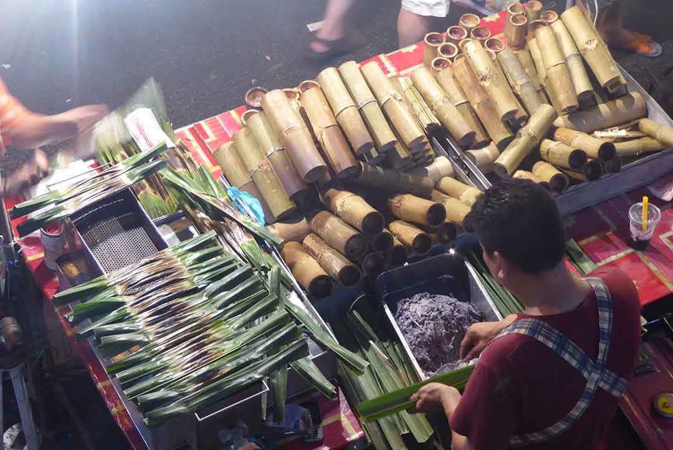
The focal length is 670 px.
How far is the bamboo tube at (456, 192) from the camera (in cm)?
390.4
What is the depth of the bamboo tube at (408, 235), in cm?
363.7
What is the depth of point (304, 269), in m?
3.477
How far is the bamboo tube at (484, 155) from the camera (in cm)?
413.7
